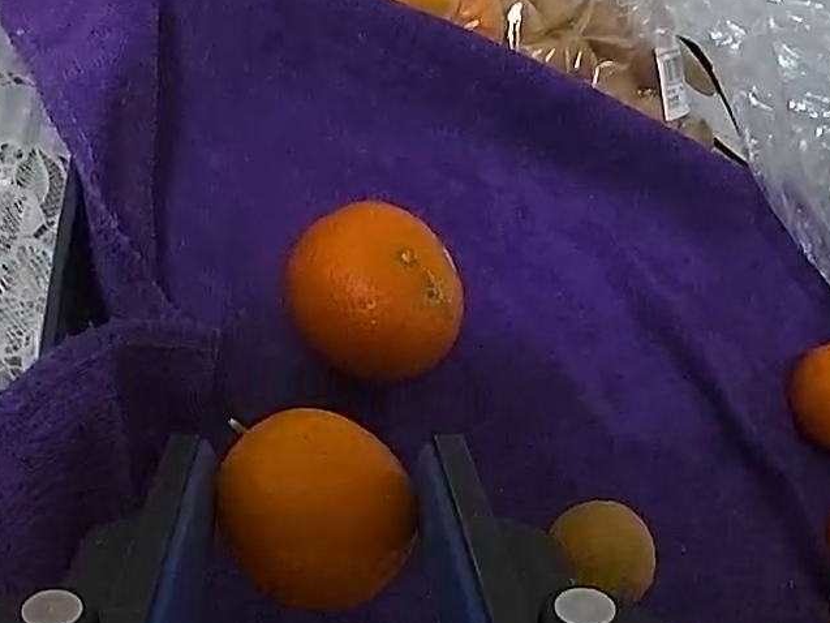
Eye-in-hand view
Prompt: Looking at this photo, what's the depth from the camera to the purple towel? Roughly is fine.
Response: Roughly 22 cm.

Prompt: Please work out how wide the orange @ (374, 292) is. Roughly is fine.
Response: About 4 cm, judging by the image.

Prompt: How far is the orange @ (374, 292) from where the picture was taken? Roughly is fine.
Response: That's 17 cm.

